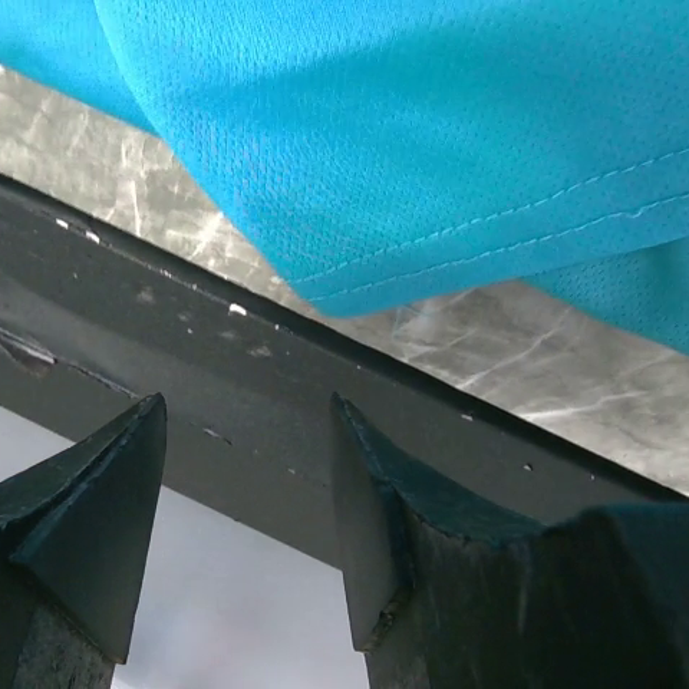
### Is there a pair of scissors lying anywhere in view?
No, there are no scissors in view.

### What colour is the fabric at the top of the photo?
Bright turquoise blue

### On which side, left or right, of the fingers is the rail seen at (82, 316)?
Left, that's it.

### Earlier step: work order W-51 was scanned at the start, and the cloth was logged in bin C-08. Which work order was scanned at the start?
The work order scanned at the start was W-51.

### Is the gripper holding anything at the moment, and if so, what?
Nothing, its jaws are open

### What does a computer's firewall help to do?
Block unwanted network traffic

